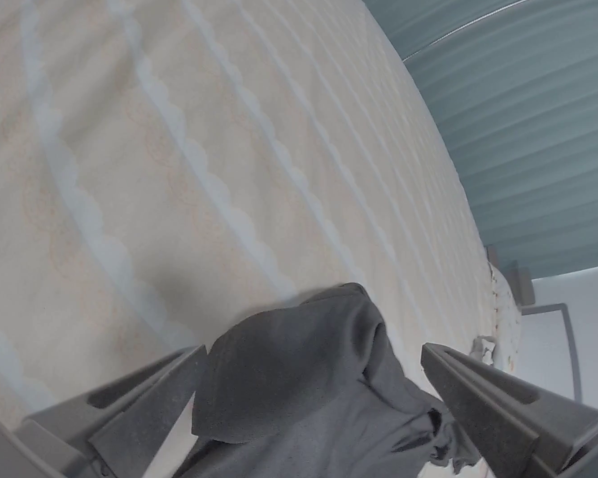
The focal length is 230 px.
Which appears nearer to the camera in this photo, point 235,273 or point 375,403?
point 235,273

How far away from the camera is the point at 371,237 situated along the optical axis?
0.261 meters

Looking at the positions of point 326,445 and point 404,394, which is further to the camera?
point 404,394

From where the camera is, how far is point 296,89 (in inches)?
9.06

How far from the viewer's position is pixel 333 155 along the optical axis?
0.248 m

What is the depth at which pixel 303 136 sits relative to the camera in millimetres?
220

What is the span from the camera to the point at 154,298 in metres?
0.110

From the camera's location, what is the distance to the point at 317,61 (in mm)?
279

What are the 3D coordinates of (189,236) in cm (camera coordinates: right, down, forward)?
(-6.5, -0.2, 13.1)

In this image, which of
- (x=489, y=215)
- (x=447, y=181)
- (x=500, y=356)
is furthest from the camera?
(x=489, y=215)

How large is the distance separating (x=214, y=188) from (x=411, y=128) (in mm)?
570

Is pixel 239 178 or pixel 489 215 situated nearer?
pixel 239 178

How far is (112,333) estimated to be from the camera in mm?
92

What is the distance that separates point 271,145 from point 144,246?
0.420 feet

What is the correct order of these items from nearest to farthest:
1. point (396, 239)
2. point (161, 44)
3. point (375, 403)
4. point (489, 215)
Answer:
point (161, 44) → point (375, 403) → point (396, 239) → point (489, 215)

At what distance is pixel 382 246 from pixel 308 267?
13.1 centimetres

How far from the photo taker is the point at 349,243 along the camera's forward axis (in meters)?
0.230

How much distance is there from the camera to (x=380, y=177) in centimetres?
31.4

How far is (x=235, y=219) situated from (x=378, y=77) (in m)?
0.531

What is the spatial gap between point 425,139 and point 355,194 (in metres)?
0.531

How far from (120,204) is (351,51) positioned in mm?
512

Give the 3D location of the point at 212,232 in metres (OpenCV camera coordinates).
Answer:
(-0.054, -0.004, 0.141)

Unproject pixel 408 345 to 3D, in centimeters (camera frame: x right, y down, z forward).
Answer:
(14.2, 14.1, 27.2)
